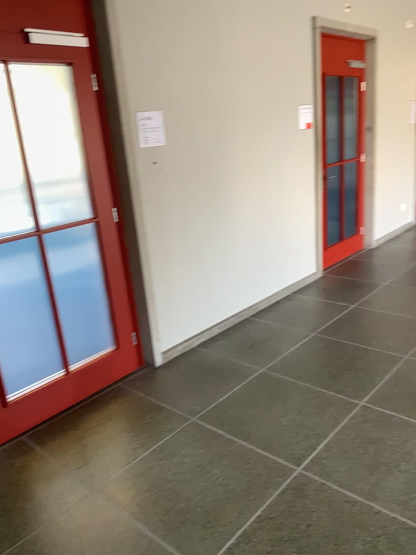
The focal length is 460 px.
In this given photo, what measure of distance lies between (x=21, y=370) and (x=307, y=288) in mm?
2848

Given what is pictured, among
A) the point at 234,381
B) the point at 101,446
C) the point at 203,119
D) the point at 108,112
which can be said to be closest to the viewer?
the point at 101,446

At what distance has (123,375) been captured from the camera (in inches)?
124

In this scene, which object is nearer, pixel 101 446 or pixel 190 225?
pixel 101 446

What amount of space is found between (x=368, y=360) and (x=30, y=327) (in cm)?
216

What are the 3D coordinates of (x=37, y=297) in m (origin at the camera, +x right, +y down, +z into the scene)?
(-0.99, 0.15, 2.68)

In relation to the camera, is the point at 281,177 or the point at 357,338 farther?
the point at 281,177

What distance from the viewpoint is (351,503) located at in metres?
1.95

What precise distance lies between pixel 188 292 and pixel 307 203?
1788mm

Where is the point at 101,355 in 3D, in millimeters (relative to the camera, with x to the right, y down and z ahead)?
(-693, 554, 3043)

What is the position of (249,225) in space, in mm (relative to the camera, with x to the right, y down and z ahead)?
(355, -387, 3896)

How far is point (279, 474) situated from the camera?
214 centimetres

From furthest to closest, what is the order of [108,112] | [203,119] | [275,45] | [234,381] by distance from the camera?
[275,45]
[203,119]
[234,381]
[108,112]

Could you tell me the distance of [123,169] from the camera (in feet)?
9.48

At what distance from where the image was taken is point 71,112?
263 cm

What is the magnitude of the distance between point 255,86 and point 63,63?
5.62 feet

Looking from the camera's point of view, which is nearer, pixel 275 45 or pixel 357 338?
pixel 357 338

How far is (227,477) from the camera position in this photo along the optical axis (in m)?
2.15

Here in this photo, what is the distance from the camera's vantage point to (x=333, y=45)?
15.7 ft

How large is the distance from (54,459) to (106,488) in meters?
0.40

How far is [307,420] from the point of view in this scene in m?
2.52

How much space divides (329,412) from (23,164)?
2.13 m

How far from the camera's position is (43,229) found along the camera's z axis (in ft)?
8.36
